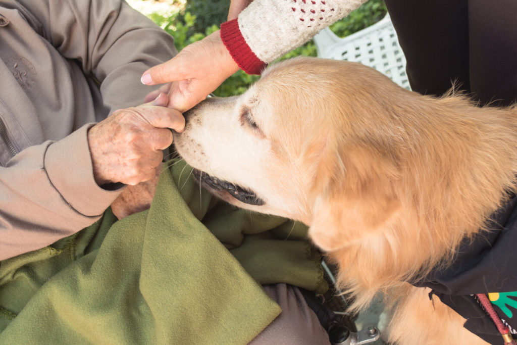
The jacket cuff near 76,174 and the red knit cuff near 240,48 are 301 millimetres apart.
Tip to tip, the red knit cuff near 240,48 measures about 93 millimetres.
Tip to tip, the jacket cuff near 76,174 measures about 118 millimetres.
